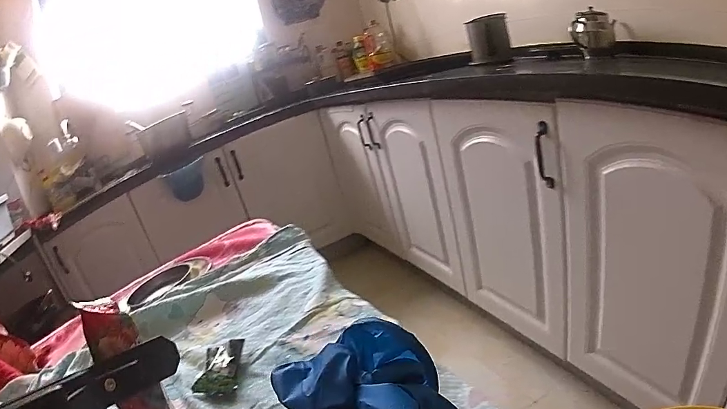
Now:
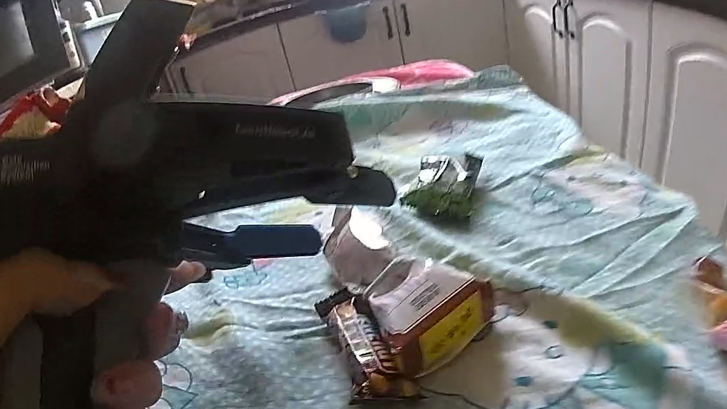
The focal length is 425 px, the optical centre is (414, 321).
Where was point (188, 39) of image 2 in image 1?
[55, 218]
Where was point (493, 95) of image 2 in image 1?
[274, 261]
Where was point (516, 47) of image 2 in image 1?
[339, 163]
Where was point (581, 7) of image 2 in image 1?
[380, 118]
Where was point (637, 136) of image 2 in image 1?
[449, 223]
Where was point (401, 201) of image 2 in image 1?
[192, 389]
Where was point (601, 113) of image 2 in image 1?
[418, 209]
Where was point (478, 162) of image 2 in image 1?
[241, 343]
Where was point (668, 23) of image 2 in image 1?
[446, 116]
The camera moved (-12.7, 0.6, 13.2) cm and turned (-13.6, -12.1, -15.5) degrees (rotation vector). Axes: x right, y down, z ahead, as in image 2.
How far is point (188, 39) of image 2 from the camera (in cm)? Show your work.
Same point in image 1: (55, 218)
Lens distortion: too large to triangulate
Estimated depth ≈ 107.5 cm
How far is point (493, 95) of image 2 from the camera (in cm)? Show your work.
Same point in image 1: (274, 261)
Lens distortion: too large to triangulate
Estimated depth ≈ 46.2 cm
